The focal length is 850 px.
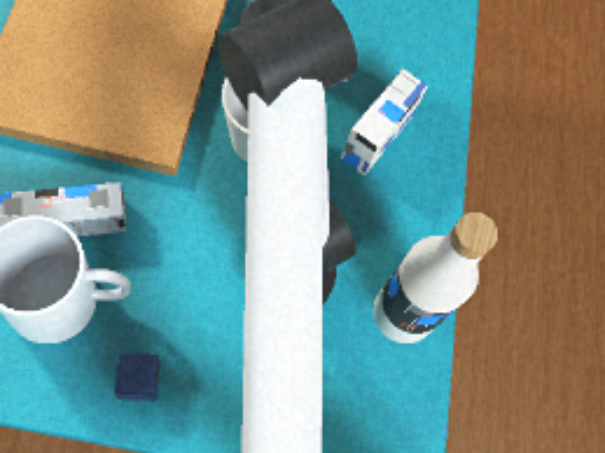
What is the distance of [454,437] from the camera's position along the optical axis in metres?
1.652

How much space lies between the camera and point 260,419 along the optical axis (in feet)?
1.657

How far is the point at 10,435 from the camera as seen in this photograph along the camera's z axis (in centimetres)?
155.2

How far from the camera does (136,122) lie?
84.4 centimetres

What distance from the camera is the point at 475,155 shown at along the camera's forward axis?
6.114ft

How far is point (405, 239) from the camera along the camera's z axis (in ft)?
2.824

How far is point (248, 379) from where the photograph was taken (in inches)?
20.25

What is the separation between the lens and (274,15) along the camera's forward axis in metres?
0.527
